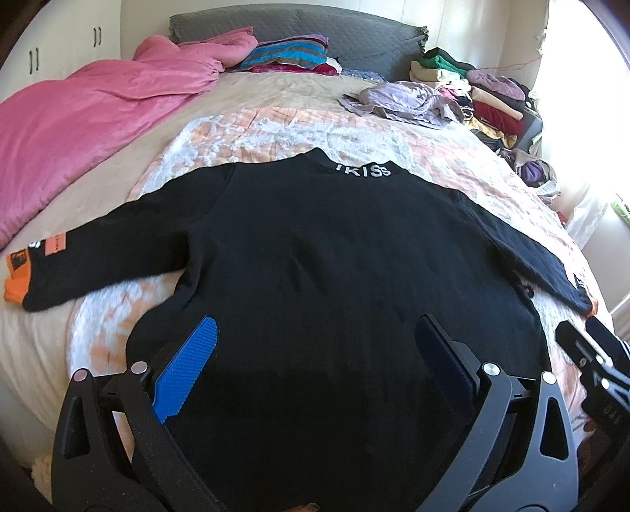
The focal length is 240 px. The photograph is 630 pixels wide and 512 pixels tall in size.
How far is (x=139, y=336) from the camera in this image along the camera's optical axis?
0.430ft

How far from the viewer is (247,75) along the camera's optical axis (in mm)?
1117

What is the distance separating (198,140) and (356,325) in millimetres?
447

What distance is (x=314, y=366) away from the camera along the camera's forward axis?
0.15m

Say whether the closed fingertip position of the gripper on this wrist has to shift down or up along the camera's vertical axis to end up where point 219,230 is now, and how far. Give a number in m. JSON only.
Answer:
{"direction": "up", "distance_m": 0.056}

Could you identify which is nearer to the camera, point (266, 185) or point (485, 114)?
point (266, 185)

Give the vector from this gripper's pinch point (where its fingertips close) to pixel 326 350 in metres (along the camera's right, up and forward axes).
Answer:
(0.009, -0.035, 0.031)

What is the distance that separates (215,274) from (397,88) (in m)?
0.89

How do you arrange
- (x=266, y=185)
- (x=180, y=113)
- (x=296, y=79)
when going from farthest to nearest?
(x=296, y=79)
(x=180, y=113)
(x=266, y=185)

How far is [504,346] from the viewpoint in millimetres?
175

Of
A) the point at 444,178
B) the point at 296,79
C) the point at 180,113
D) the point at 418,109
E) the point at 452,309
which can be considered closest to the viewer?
the point at 452,309

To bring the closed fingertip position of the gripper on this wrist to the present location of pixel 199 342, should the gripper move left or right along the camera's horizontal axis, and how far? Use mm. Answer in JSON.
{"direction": "left", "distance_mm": 49}

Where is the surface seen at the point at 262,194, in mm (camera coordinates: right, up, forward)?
(-61, 67, 277)

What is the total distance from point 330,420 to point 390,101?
0.87m

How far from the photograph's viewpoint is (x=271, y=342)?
0.522 ft

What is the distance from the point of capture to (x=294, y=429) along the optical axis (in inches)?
5.07

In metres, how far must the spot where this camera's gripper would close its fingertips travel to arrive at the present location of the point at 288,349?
0.05

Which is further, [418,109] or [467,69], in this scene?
[467,69]

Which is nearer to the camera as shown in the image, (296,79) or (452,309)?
(452,309)

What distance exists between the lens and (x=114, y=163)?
14.25 inches

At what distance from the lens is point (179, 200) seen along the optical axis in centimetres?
25.4

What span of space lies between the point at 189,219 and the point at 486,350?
329 mm

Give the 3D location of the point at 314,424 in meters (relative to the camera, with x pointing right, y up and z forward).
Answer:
(0.000, -0.115, 0.131)

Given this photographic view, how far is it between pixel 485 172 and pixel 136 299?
74.3cm

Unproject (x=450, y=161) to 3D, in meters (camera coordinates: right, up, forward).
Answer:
(0.327, 0.216, 0.488)

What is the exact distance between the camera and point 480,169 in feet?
1.65

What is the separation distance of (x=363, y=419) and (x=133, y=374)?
144mm
